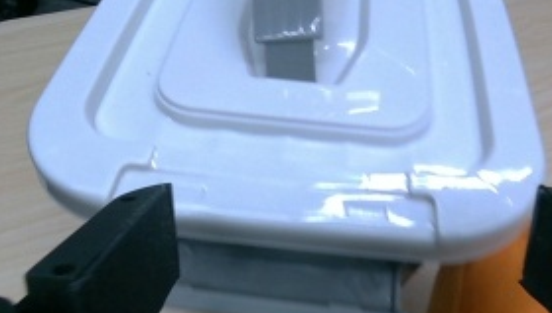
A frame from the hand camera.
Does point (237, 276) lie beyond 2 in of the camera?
Yep.
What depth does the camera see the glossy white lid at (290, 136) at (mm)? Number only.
143
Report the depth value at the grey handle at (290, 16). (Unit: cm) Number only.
15.7
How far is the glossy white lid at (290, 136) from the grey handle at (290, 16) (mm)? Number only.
46
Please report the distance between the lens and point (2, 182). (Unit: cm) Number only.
29.7
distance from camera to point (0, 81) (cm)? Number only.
36.5
